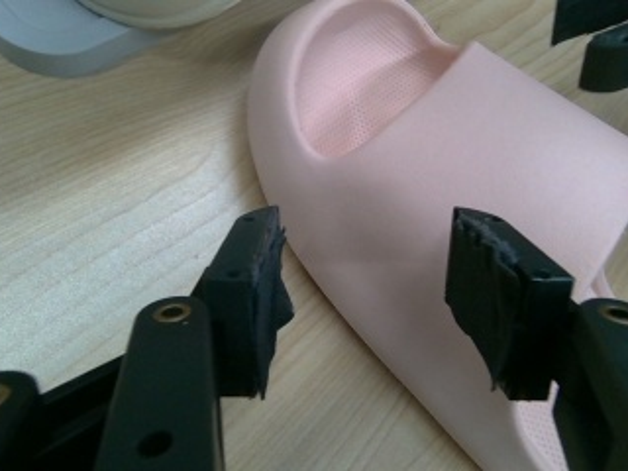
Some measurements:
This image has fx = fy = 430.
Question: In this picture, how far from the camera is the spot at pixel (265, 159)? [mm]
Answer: around 153 mm

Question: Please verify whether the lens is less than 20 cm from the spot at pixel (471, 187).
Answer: yes

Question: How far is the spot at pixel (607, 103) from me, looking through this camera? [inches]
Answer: around 11 in

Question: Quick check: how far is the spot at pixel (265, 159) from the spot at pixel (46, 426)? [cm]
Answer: around 11 cm

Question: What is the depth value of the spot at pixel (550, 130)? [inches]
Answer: around 5 in

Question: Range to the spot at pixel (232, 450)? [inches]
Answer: around 5 in

